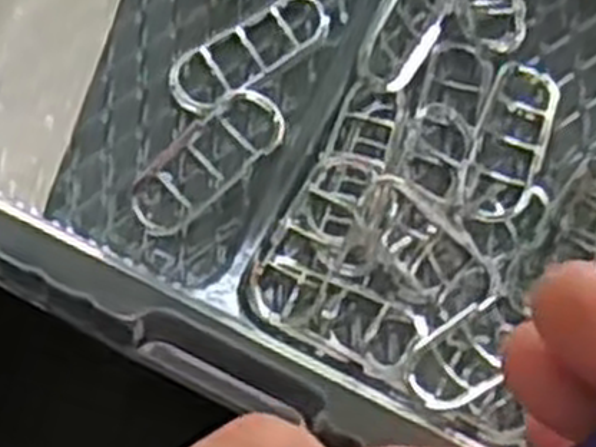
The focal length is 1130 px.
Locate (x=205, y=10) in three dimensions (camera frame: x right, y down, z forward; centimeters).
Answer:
(-2.9, -6.7, 35.1)

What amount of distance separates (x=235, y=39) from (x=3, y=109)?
0.242 feet

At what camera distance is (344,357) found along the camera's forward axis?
12.70 inches

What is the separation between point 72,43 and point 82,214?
55mm

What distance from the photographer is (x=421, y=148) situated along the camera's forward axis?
337mm

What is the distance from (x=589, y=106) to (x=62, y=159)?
0.531 feet

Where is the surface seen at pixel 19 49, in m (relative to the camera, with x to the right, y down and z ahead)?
(-0.086, -0.053, 0.341)

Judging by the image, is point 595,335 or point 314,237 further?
point 314,237

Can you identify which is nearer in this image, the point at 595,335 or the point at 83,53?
the point at 595,335

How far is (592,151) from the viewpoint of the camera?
34.6 centimetres

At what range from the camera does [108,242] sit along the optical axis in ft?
1.081

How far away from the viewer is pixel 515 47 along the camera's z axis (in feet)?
1.133

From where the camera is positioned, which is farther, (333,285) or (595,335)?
(333,285)

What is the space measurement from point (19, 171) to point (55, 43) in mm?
42

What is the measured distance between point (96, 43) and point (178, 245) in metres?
0.069

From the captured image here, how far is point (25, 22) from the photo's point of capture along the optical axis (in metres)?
0.344

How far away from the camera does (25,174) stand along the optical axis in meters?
0.334

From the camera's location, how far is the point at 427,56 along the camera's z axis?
34.0cm

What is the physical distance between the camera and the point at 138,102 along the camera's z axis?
0.342 meters

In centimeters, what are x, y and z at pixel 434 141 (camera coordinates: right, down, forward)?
(4.1, -2.5, 34.4)

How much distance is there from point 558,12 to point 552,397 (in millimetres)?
189
